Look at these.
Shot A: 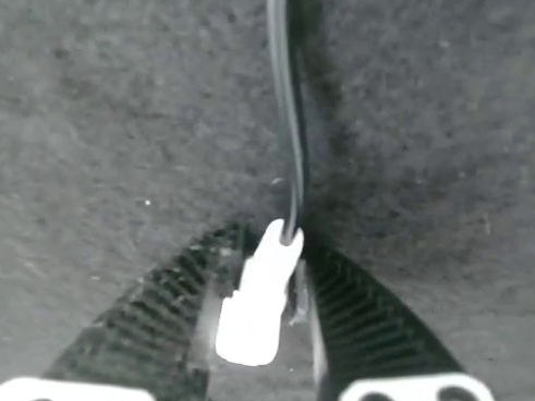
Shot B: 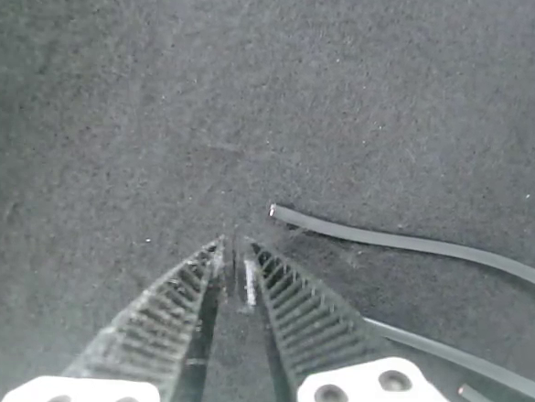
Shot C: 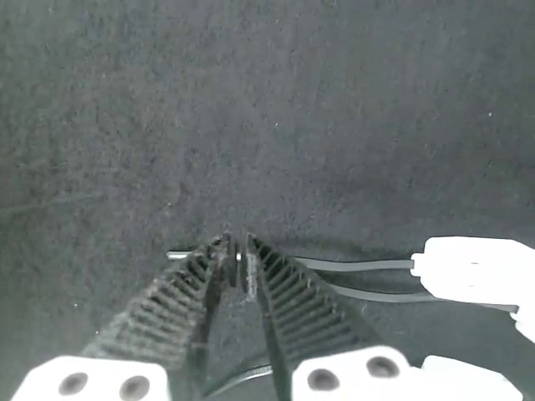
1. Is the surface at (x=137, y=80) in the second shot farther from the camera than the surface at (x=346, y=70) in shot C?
No
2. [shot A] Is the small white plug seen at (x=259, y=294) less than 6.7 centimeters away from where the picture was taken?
No
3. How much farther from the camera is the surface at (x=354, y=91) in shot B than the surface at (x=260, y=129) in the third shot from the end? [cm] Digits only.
5.4
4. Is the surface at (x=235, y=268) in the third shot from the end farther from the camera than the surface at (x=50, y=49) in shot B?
No
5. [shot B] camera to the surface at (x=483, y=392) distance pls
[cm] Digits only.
15.8
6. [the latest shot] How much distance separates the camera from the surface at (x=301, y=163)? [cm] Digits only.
19.2
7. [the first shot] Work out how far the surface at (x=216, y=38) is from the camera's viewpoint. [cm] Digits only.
8.0
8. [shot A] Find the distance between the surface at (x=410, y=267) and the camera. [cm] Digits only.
11.4
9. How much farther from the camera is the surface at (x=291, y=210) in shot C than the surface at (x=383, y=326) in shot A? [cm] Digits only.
10.2
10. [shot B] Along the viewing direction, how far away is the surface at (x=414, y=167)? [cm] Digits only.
14.9
